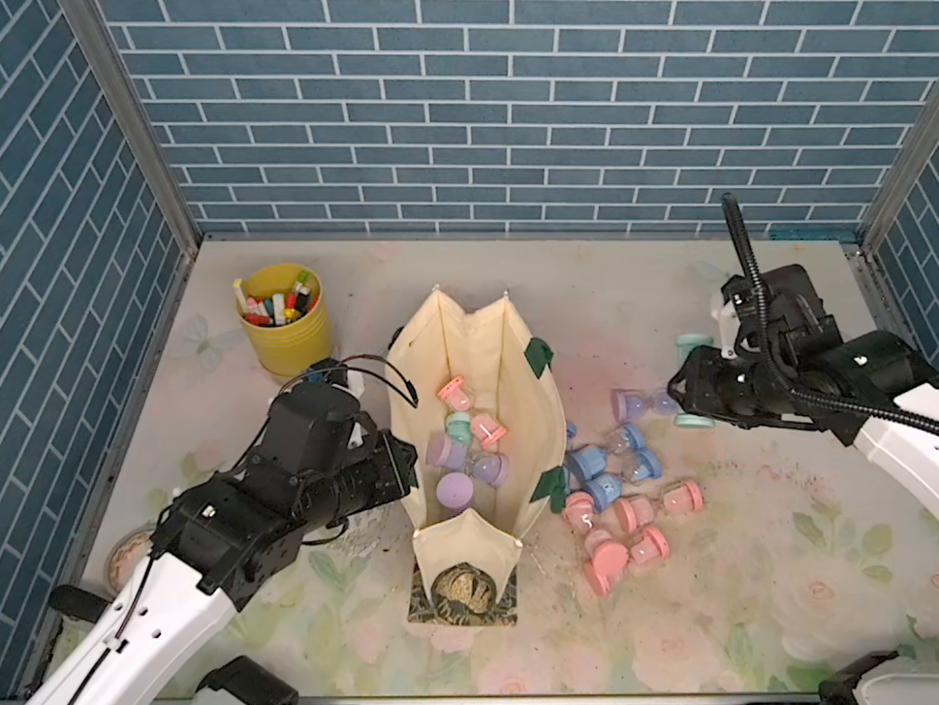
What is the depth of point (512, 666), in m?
0.805
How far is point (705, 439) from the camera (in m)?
0.993
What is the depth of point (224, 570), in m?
0.484
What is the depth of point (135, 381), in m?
1.096
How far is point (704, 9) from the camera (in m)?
0.953
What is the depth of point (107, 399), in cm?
102.5
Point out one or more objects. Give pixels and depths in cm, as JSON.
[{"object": "cream canvas tote bag", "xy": [481, 408], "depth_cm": 100.3}, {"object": "purple hourglass standing upright", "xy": [454, 490], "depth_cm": 83.1}, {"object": "purple hourglass", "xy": [490, 466], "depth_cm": 91.4}, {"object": "pink hourglass", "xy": [488, 432], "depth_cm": 93.6}, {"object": "pink hourglass", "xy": [688, 494], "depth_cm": 90.2}]
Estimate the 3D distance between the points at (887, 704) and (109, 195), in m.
1.106
